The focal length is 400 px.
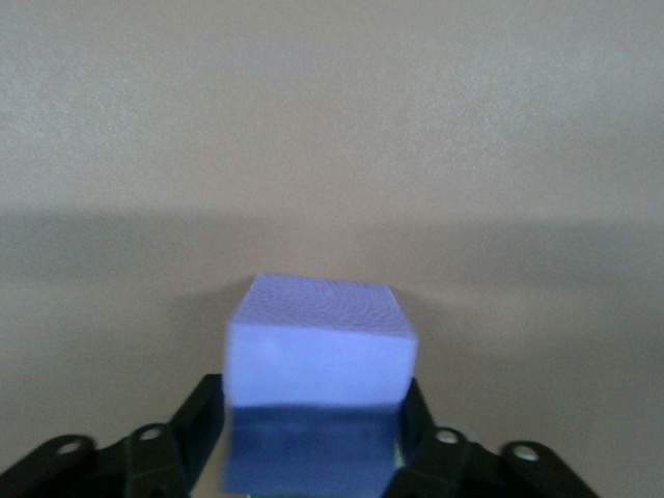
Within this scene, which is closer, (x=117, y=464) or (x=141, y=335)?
(x=117, y=464)

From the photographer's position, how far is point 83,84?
0.528ft

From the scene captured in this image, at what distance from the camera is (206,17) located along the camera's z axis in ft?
0.523

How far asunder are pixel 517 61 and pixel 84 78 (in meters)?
0.179

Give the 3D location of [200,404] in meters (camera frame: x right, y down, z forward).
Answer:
(-0.044, 0.050, 0.132)

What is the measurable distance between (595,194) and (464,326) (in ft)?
0.276

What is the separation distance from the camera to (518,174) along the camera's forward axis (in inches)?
6.99

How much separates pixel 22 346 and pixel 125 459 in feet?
0.367

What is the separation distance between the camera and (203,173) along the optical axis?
0.557 ft

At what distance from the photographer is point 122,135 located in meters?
0.165

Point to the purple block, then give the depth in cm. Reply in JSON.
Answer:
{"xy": [320, 342], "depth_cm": 13.3}

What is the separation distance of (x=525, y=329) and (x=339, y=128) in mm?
127

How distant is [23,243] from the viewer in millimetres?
170

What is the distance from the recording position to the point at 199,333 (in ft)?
0.596

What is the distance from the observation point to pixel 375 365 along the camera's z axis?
13.6 cm

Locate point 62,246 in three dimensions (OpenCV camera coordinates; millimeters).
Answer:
(-117, -3, 171)

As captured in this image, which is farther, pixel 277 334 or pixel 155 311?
pixel 155 311

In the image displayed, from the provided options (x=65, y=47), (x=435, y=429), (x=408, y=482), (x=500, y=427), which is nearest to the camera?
(x=408, y=482)
